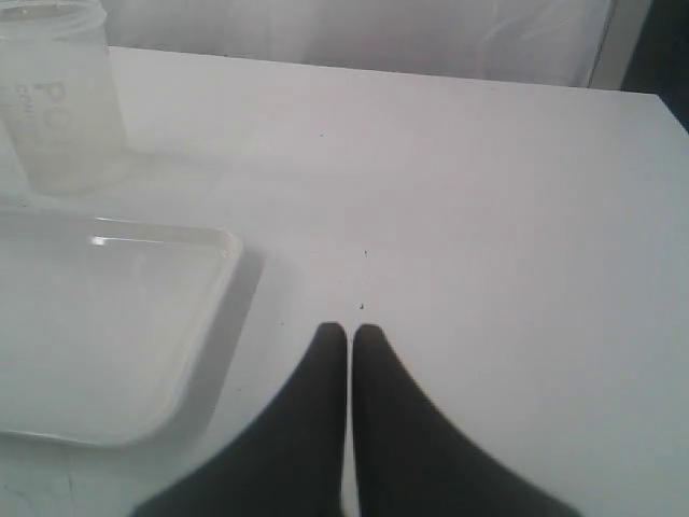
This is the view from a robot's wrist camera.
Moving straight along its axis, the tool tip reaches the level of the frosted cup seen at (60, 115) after thirty-two centimetres.
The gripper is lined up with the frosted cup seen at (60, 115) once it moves twenty-two centimetres to the left and one centimetre up.
